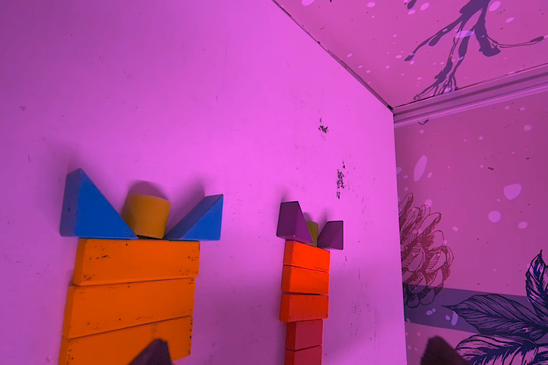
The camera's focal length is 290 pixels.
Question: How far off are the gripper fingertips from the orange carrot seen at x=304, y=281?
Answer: 297 mm

